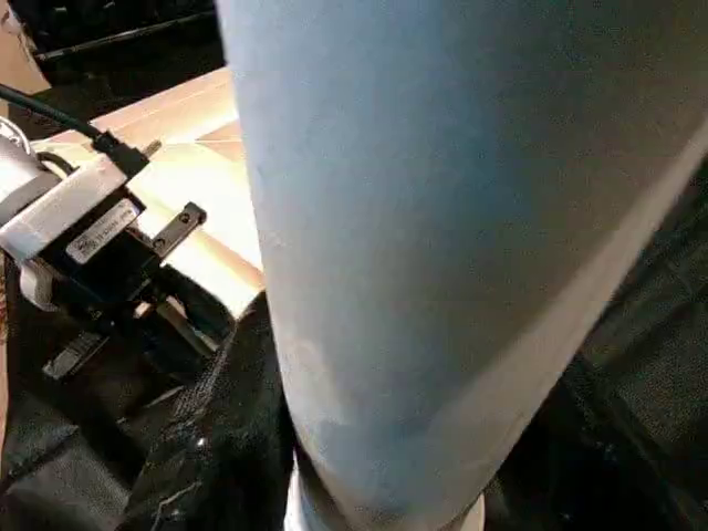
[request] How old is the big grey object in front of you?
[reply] I can't tell how old it is from the photo.
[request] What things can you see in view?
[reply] Large grey tapered object, gripper with cable, black fabric, brightly lit tan surface
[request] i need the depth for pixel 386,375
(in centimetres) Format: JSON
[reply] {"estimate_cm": 5.8}
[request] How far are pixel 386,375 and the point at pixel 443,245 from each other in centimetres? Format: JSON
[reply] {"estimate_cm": 2.2}
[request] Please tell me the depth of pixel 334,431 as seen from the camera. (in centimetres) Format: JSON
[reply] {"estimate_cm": 7.1}
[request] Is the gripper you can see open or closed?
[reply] The gripper at the left looks open, with its fingers spread apart.
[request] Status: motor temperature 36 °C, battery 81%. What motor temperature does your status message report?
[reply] The status message reports a motor temperature of 36 °C.
